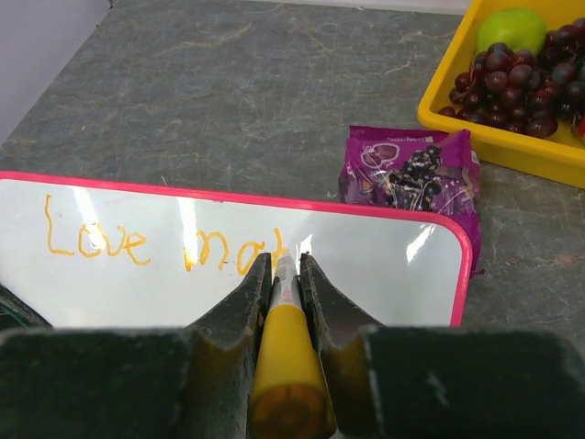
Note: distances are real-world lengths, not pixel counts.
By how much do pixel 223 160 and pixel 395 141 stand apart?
0.776 ft

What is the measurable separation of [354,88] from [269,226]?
1.105 feet

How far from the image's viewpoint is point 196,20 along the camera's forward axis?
2.117 feet

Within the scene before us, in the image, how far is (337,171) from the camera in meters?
0.44

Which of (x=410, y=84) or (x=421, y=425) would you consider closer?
(x=421, y=425)

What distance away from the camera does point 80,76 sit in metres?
0.65

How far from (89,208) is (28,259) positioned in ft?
0.24

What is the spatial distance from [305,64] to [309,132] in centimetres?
13.0

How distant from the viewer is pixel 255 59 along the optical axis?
0.56 meters

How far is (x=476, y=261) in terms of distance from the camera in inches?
12.31

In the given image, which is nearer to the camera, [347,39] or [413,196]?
[413,196]

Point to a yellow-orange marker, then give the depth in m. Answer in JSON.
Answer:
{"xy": [286, 340], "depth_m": 0.080}

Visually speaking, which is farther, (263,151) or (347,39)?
(347,39)

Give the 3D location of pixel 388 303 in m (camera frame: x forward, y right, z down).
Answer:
(0.228, 0.061, 0.054)

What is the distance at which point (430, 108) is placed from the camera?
1.279ft

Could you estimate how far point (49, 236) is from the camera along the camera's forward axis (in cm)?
26.7

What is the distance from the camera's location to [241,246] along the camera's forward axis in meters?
0.24

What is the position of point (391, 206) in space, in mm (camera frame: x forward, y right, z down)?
(350, 97, -13)
